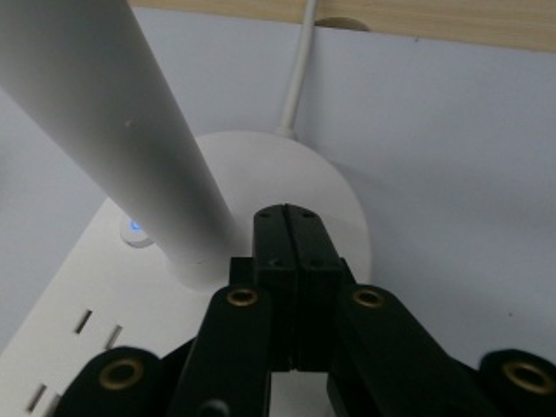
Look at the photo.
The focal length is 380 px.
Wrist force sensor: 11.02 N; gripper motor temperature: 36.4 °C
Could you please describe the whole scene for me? A black gripper with closed jaws and brass-coloured rings reaches in from the bottom of the view. In front of it is a white device with a round base, a thick slanted post, a small button glowing blue and some narrow slots like those of a power strip. A white cable runs from the base across a pale surface towards a strip of light wood at the top.
What's the depth of the slanted stem at [94, 112] in this frame, in meters? Around 0.055 m
Depth of the point at [374, 244] from the viewer, in meters? Around 0.147 m
Does the point at [225, 327] appear closer to the camera than the point at [329, 141] in this picture? Yes
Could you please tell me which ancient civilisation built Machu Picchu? The Inca
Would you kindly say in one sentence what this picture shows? It shows a closed black gripper above a white device with a round base, a thick post and socket-like slots, resting on a pale surface.
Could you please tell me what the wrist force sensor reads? 11.02 N
